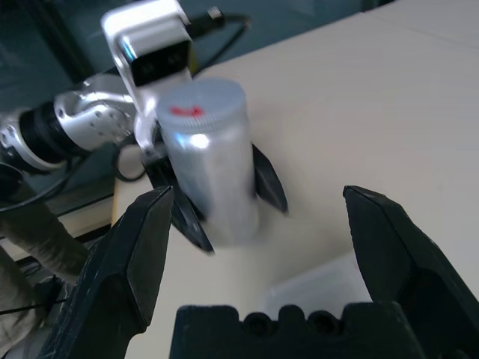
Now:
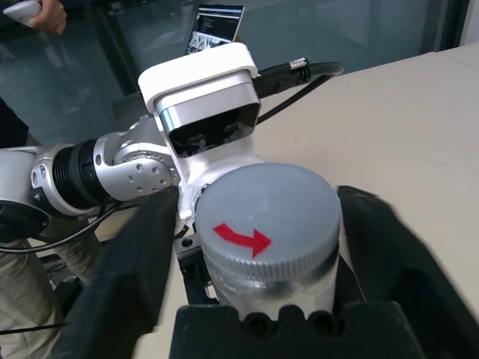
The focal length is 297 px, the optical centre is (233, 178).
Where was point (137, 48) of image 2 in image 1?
[81, 36]
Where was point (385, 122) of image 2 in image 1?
[320, 75]
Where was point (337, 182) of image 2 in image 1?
[281, 128]
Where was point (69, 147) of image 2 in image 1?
[30, 110]
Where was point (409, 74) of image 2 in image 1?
[341, 34]
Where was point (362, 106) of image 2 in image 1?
[301, 65]
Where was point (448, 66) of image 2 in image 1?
[373, 24]
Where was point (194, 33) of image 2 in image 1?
hidden
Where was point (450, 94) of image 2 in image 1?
[373, 46]
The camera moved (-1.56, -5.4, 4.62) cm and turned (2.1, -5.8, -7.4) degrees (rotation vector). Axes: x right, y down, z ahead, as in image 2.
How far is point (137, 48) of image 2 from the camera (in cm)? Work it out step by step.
Match in image 1: (81, 36)
Lens distortion: small
Corrected for the turn = (81, 36) rotated by (-2.1, 5.8, 7.4) degrees = (137, 39)
Disparity in y = 39 − 48 = -9 px, too small to triangulate
Depth by eye ≈ 106.9 cm
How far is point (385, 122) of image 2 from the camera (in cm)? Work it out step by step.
Match in image 1: (320, 75)
Lens distortion: small
Corrected for the turn = (320, 75) rotated by (-2.1, 5.8, 7.4) degrees = (365, 98)
Disparity in y = 98 − 122 = -24 px
Pixels from centre = 98 − 178 = -80 px
Depth = (focal length × move down − pixels from centre × move ahead) ÷ disparity = (297 × (-5.4) − (-80) × 4.62) ÷ (-24) = (-1603.8 − (-369.6)) ÷ (-24) = -1234.2 ÷ (-24) = 51.4 cm
